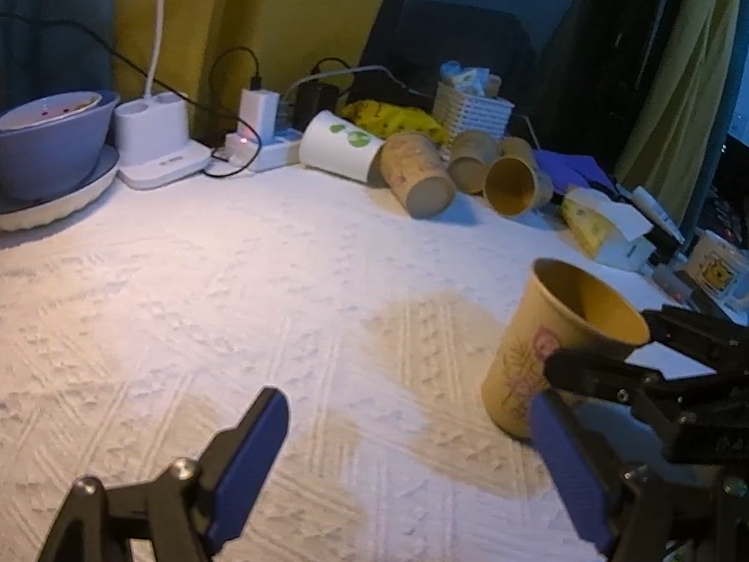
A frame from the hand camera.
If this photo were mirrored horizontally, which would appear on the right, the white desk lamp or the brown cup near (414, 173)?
the white desk lamp

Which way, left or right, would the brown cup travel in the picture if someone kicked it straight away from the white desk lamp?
right

